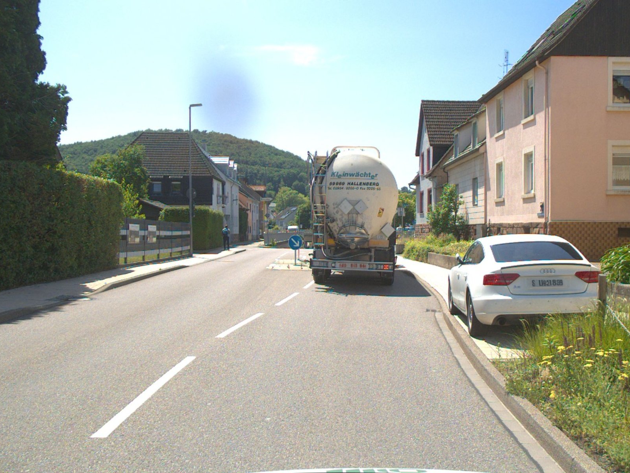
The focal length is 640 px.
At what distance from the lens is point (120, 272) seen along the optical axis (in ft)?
69.4

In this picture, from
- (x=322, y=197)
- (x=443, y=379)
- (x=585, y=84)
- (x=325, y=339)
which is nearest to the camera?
(x=443, y=379)

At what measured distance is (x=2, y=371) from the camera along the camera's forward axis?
22.9 feet

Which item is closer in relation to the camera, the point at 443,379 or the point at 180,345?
the point at 443,379

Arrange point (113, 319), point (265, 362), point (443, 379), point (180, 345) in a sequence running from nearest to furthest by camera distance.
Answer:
point (443, 379), point (265, 362), point (180, 345), point (113, 319)

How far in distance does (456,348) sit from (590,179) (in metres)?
16.1

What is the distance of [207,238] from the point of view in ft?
137

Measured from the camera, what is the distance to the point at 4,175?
14.0 meters

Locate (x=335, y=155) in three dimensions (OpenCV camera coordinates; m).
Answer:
(0.57, -2.11, 17.48)

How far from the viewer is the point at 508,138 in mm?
27170

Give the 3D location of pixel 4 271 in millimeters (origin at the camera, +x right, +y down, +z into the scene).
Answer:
(-6852, 732, 14388)

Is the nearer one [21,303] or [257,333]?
[257,333]

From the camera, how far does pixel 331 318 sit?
454 inches

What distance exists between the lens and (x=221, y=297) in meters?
15.0

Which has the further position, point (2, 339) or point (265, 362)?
point (2, 339)

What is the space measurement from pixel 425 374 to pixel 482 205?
25.6 meters

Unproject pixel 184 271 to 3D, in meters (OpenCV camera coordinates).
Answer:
(-4.85, 1.24, 23.84)

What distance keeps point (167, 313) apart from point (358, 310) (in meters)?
3.80

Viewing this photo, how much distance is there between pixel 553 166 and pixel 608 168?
78.3 inches

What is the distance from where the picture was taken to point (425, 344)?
8979 mm

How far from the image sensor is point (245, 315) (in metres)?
11.9

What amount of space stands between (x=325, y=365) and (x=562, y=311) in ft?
8.87

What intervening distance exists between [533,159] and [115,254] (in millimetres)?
15755
